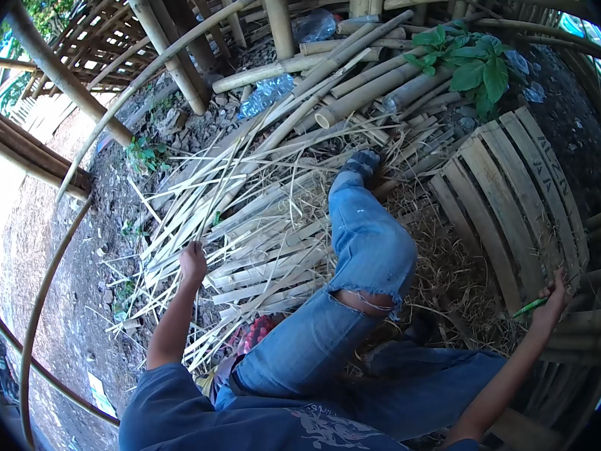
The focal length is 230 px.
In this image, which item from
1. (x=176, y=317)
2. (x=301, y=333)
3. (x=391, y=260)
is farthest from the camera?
(x=176, y=317)

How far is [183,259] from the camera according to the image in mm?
559

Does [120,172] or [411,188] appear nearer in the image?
[411,188]

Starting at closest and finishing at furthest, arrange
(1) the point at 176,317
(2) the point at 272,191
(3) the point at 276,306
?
(1) the point at 176,317 → (3) the point at 276,306 → (2) the point at 272,191

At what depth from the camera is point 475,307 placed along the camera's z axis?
56.3 centimetres

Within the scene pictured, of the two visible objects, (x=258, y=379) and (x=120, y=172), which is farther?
(x=120, y=172)

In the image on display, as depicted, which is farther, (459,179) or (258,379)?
(459,179)

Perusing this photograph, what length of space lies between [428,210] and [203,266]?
2.413 ft

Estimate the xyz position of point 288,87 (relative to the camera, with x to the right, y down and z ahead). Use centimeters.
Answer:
(-5.4, -63.0, 91.8)

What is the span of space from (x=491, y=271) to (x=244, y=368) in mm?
762

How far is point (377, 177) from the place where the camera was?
76.1cm

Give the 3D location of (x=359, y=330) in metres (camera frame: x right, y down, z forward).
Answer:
(0.086, 0.156, 0.309)

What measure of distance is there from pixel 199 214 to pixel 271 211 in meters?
0.322

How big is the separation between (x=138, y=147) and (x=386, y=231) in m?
0.994

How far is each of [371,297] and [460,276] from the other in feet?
1.679

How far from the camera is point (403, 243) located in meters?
0.308

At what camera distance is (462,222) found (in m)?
0.642

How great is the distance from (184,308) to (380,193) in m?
0.708

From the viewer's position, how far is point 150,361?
0.308 metres

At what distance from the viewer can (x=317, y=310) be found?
1.091 feet

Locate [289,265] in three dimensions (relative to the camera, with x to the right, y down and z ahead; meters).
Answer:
(-0.037, 0.129, 0.745)

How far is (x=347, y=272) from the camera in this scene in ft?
1.109

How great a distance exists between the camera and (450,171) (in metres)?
0.585
